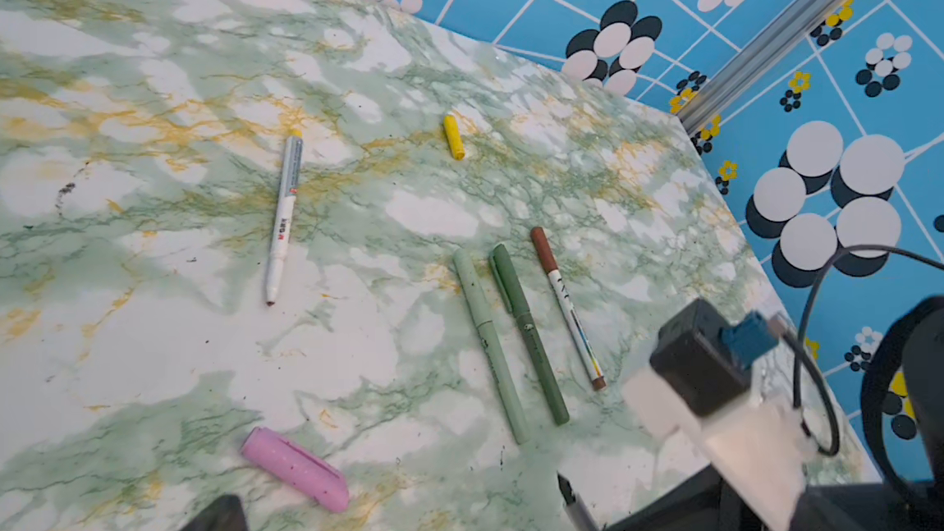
<question>Leave the leftmost of the two items and take the other. Which one gets taken, the pink pen at (270,451) or the pale green pen at (461,259)?</question>
<answer>The pale green pen.</answer>
<question>If y increases upward from the bottom of the image, is the y of the pink pen at (270,451) minus the y of the pale green pen at (461,259) negative or positive?</question>
<answer>Negative.</answer>
<question>If the rule is 'grab the pale green pen at (461,259) unless it is farther from the camera than the pink pen at (270,451)', should the pale green pen at (461,259) be grabbed?</question>
<answer>No.</answer>
<question>If a function returns true when its first argument is farther from the camera, does `check(the pale green pen at (461,259), the pink pen at (270,451))` return true?</question>
<answer>Yes.</answer>
<question>From the camera's angle, does the pink pen at (270,451) head right if it's pushed at the pale green pen at (461,259)?</question>
<answer>Yes.</answer>
<question>Cropping slivers off the image's lower edge, which object is lost sooner, the pale green pen at (461,259) or the pink pen at (270,451)?</question>
<answer>The pink pen.</answer>
